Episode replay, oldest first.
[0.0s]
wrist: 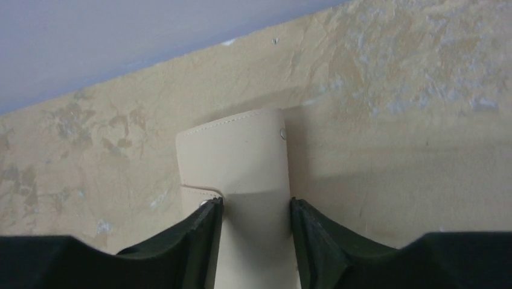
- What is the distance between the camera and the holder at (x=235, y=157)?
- 14.7cm
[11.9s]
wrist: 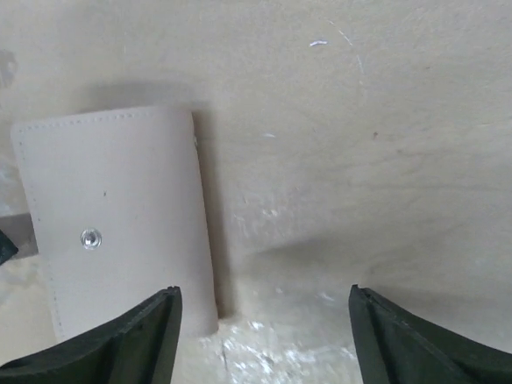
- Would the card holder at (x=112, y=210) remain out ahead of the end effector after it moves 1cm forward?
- yes
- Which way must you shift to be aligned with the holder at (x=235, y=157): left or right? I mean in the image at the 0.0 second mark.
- left
